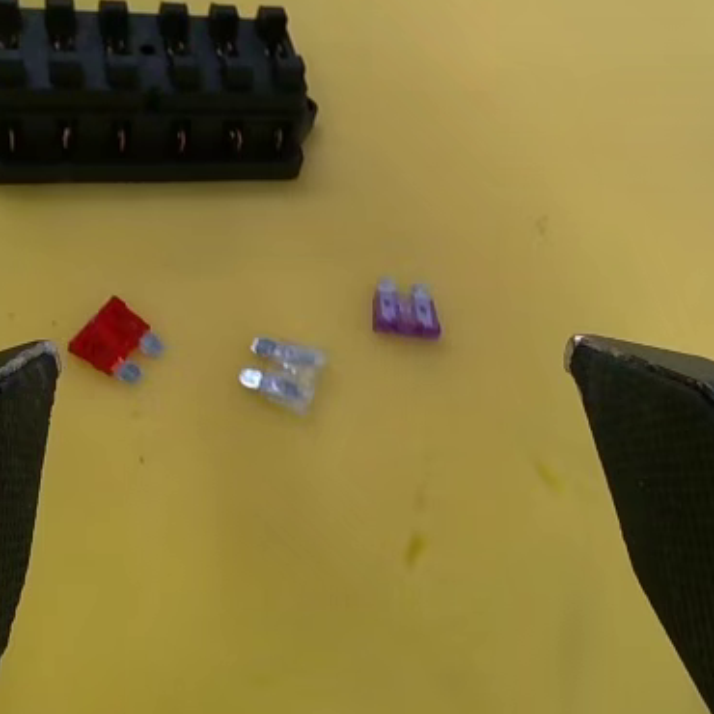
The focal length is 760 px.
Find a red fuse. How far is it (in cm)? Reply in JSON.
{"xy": [114, 334], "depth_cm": 18.8}
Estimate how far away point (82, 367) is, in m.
0.186
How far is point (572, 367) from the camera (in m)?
0.107
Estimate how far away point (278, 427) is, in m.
0.186
